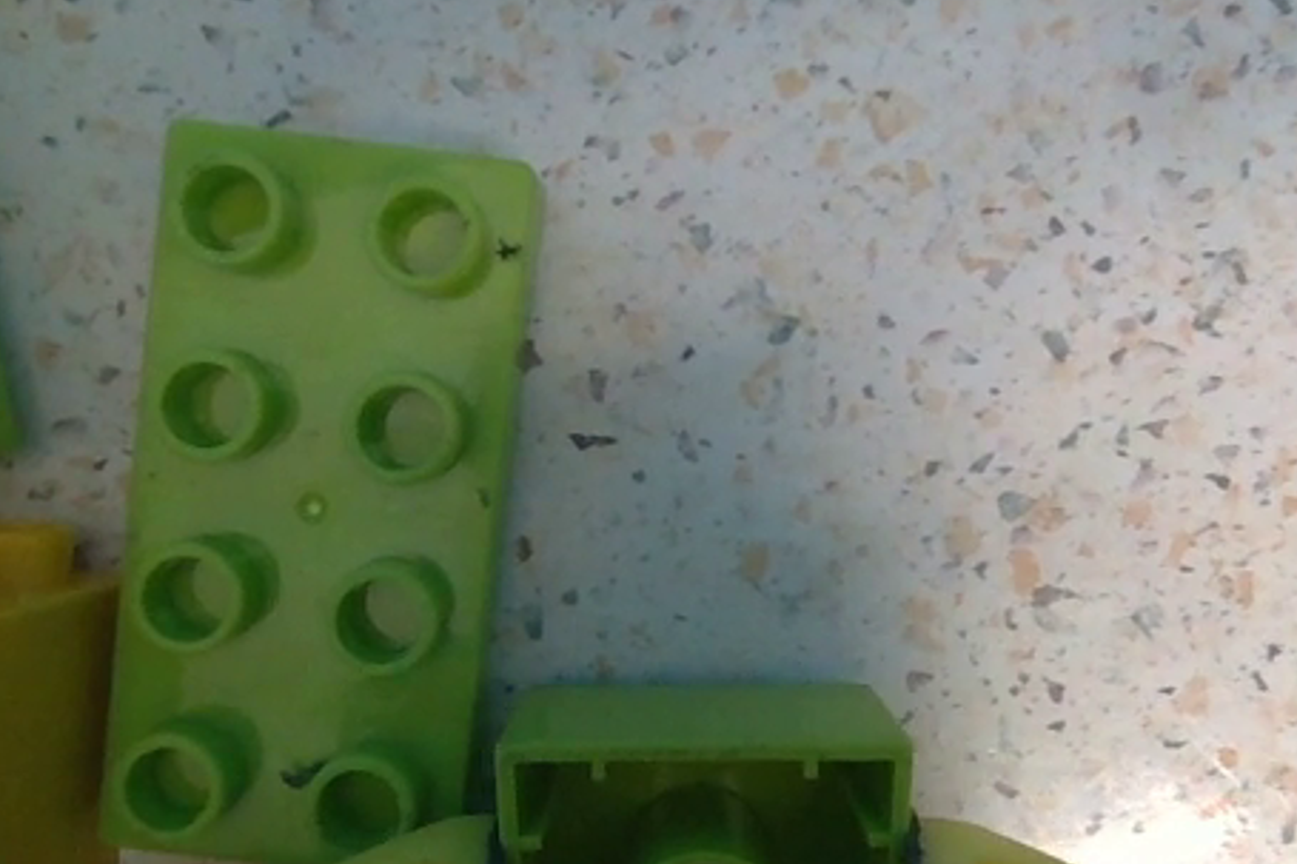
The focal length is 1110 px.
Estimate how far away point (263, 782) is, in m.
0.096
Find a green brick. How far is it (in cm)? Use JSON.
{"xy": [705, 836], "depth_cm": 8.6}
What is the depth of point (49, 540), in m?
0.094
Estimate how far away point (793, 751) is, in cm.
8.5
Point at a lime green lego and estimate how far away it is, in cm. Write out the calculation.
Pixel: (337, 280)
Opposite edges: (273, 862), (359, 143)
Size in the image = √((359 − 273)² + (862 − 143)²) = 724 px
Actual size ≈ 6.2 cm
Distance = focal length × actual size ÷ size in the image = 1110 × 6.2 ÷ 724 = 9.5 cm
